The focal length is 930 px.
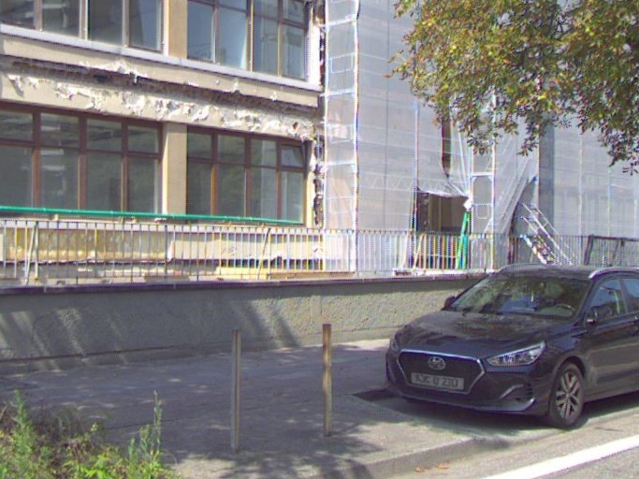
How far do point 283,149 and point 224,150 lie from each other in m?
4.21

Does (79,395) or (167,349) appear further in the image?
(167,349)

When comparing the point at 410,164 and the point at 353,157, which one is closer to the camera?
the point at 353,157

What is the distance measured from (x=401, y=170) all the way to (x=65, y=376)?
76.5ft

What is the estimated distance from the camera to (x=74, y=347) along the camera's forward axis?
1066 cm

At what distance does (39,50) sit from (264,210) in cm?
1093

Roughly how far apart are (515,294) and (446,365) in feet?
8.71

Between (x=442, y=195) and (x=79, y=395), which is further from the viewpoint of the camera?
(x=442, y=195)

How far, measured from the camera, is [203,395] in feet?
30.1

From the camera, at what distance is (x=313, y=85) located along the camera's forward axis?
2810cm

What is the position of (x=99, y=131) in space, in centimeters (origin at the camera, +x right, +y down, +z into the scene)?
(-614, -292, 2542)

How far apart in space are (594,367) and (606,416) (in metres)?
0.53

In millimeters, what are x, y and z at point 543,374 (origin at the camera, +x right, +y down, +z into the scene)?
(1999, 1197, 9034)

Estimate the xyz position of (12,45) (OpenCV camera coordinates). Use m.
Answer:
(-6.88, -4.22, 20.08)

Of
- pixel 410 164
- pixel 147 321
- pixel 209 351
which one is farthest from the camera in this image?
pixel 410 164

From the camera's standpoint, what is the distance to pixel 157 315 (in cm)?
1167

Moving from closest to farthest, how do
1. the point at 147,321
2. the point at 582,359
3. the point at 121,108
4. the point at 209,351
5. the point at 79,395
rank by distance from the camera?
1. the point at 79,395
2. the point at 582,359
3. the point at 147,321
4. the point at 209,351
5. the point at 121,108

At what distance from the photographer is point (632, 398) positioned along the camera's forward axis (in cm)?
1106

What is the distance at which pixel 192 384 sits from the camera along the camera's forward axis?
9878 millimetres

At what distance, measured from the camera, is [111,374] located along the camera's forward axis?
1019 centimetres

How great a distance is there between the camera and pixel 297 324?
1379 centimetres

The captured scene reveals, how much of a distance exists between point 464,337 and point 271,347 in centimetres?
446

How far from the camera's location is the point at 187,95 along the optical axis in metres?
24.4
